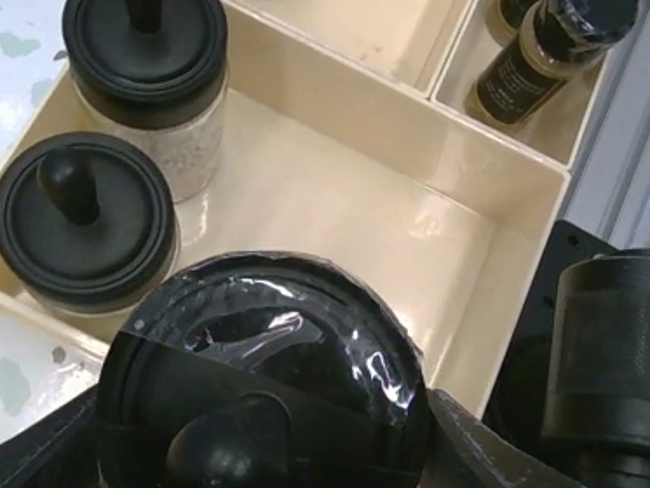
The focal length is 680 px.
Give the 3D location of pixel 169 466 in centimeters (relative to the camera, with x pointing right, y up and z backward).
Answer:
(-2.5, -3.6, -10.7)

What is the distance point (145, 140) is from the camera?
27.9 cm

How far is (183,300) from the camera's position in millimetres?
125

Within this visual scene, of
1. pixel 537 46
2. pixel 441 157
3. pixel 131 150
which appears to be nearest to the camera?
pixel 131 150

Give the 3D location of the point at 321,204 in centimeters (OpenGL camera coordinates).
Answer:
(-0.2, 2.1, -36.7)

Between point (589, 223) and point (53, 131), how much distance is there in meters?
0.293

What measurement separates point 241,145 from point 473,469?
0.960ft

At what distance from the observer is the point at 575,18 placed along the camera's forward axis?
303 mm

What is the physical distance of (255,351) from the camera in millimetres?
122

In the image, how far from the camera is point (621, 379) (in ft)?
0.737

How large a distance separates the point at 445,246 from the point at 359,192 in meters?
0.055

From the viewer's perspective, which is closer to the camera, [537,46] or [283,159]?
[537,46]

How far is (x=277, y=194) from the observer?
365mm

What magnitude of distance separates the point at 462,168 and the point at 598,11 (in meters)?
0.093

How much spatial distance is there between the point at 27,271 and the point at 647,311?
0.682 feet

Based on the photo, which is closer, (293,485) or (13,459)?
(13,459)

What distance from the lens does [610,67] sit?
43.6 centimetres

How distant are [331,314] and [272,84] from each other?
0.251m

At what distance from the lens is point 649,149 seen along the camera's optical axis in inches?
16.62

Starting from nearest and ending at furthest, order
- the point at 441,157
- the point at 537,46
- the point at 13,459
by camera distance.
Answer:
the point at 13,459 < the point at 537,46 < the point at 441,157

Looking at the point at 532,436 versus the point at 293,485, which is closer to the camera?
the point at 293,485

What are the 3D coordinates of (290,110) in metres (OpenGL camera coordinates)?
(-0.019, 0.072, -0.373)

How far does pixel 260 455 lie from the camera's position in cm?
10.5
